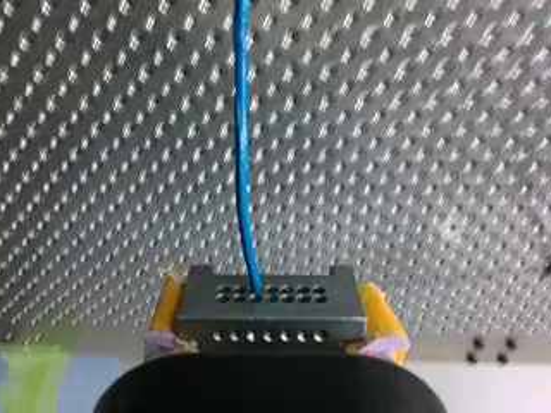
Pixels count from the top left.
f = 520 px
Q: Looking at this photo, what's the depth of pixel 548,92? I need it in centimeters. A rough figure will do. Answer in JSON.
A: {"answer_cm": 29}
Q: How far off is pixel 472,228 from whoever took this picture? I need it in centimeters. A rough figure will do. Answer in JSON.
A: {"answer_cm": 37}
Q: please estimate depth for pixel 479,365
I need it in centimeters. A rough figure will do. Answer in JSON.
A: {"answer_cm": 55}
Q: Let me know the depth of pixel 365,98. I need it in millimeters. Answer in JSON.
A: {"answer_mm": 297}
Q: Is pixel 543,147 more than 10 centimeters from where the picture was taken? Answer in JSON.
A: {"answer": true}
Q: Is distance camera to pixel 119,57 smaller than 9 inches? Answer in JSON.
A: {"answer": false}
